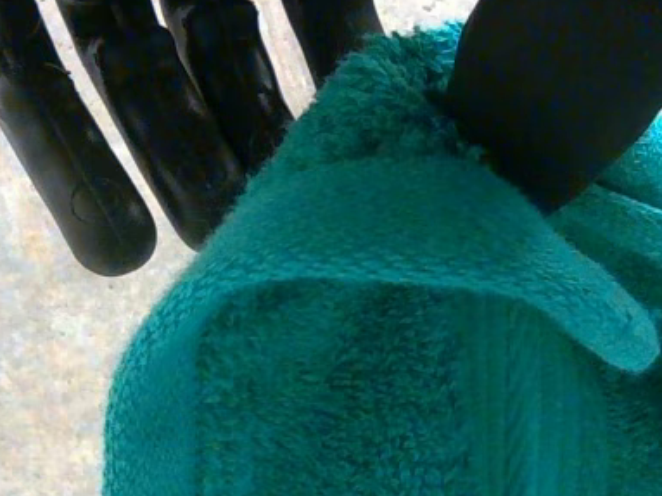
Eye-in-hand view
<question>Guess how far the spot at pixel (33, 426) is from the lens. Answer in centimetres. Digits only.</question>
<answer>64.7</answer>
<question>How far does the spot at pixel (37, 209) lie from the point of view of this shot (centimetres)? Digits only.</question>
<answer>65.8</answer>
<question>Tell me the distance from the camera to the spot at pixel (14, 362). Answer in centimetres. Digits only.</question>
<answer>64.5</answer>
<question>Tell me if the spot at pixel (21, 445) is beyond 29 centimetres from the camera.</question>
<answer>yes</answer>
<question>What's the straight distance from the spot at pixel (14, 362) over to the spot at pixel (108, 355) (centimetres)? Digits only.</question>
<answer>9.0</answer>
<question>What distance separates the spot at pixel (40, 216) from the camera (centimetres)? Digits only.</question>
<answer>65.8</answer>
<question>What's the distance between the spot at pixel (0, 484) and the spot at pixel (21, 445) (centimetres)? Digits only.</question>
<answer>4.3</answer>
